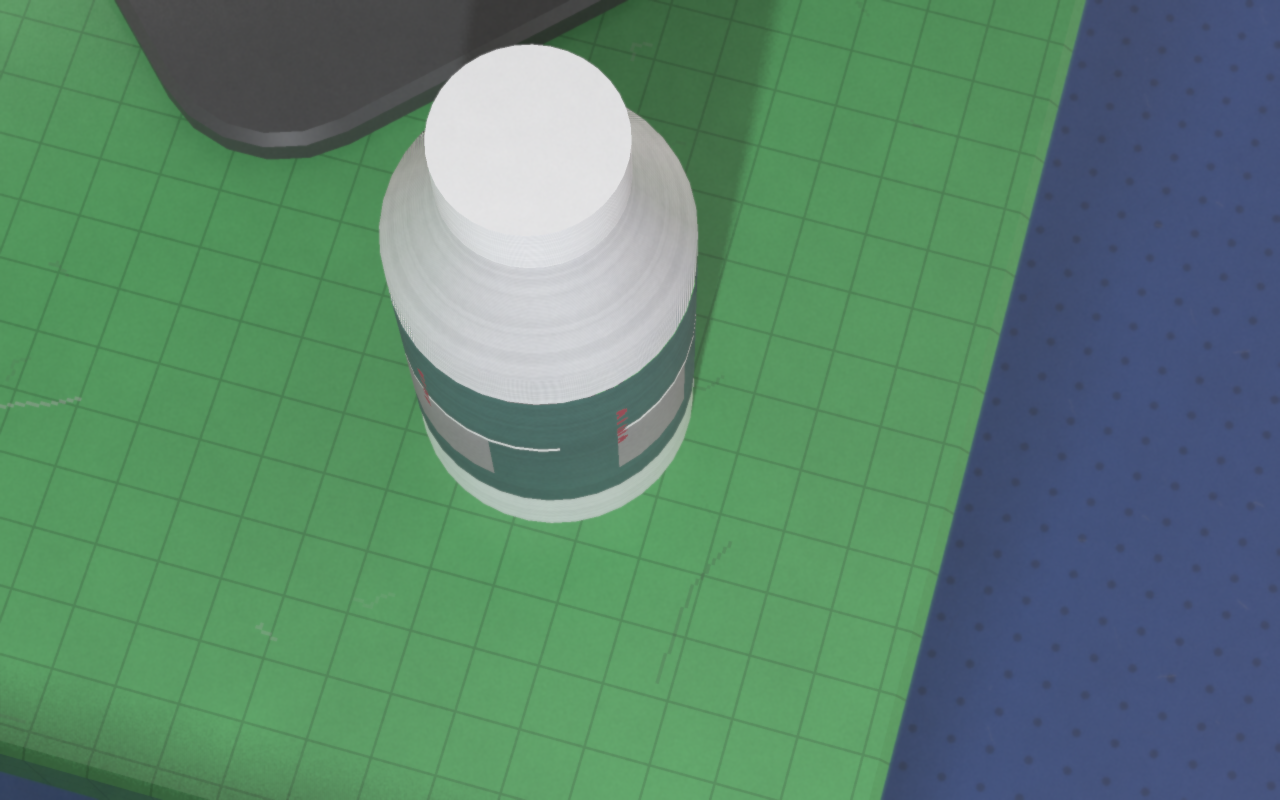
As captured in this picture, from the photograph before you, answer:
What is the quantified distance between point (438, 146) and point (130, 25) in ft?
0.48

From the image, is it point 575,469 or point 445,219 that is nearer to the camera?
point 445,219

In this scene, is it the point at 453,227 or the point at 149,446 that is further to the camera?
the point at 149,446

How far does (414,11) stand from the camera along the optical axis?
0.54 meters

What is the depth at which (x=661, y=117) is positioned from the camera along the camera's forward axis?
1.778ft

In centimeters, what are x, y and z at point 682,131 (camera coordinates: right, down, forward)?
(0.8, -5.1, 54.1)

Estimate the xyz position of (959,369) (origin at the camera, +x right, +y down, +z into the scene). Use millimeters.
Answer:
(59, -6, 526)

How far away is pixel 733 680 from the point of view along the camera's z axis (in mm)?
508

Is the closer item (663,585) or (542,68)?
(542,68)

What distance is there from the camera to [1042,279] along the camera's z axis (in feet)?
4.20

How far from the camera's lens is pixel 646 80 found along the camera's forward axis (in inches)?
21.43

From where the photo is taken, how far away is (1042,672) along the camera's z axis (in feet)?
4.02

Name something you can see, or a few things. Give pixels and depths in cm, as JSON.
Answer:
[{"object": "bottle", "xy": [544, 286], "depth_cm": 42.6}]

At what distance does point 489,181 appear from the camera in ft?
1.35

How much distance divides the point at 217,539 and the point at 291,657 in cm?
2.6

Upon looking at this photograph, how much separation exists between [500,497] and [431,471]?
1.8cm

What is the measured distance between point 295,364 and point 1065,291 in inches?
31.28

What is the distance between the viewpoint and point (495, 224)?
41.0 cm
